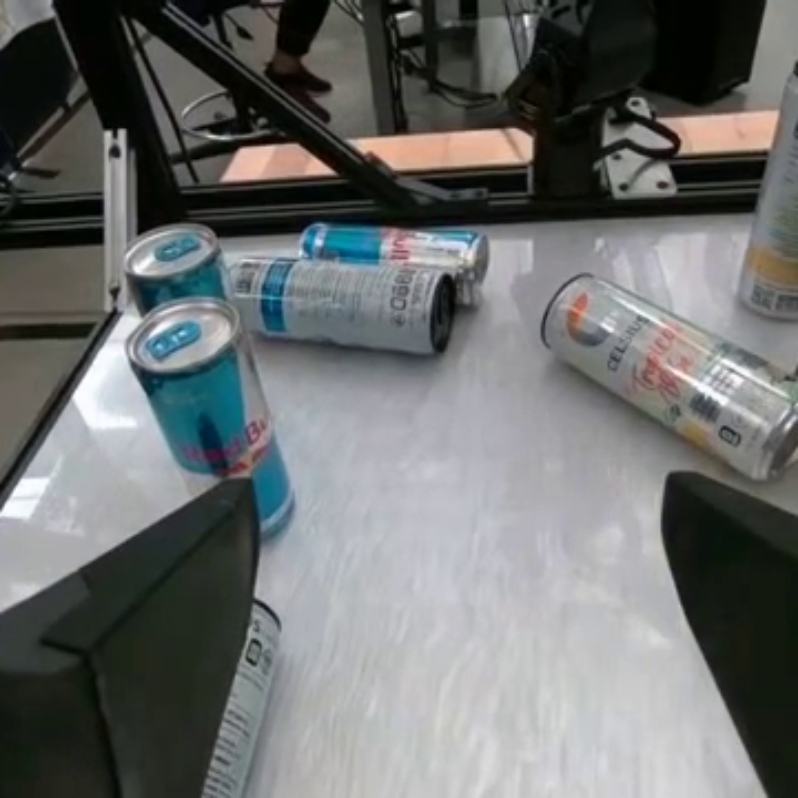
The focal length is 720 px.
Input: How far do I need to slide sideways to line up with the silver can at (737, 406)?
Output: Relative to the jaws, the side-to-side position of the silver can at (737, 406) is 16.5 centimeters to the right.
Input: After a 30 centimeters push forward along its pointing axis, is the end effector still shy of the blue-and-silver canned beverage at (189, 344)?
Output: no
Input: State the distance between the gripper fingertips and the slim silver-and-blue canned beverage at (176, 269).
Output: The slim silver-and-blue canned beverage at (176, 269) is located 29.7 centimeters from the end effector's fingertips.
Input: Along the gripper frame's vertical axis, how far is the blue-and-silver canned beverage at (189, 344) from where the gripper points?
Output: The up/down offset of the blue-and-silver canned beverage at (189, 344) from the tool axis, in the end effector's frame, is 3.6 centimeters down.
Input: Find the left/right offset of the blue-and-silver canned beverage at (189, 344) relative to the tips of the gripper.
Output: The side offset from the fingertips to the blue-and-silver canned beverage at (189, 344) works out to 10.1 centimeters to the left.
